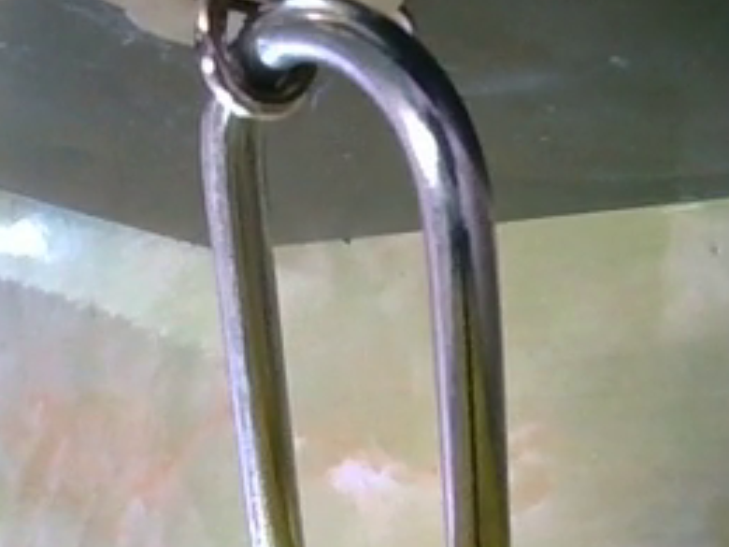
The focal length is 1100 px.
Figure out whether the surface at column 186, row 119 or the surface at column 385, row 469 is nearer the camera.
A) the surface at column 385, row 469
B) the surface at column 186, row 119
B) the surface at column 186, row 119
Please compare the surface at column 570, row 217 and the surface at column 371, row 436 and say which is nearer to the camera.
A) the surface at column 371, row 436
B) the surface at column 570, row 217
B) the surface at column 570, row 217
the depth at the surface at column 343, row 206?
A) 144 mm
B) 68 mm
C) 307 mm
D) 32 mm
A) 144 mm
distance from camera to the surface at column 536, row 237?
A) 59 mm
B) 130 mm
B) 130 mm
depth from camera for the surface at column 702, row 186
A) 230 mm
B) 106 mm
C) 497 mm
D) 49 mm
B) 106 mm
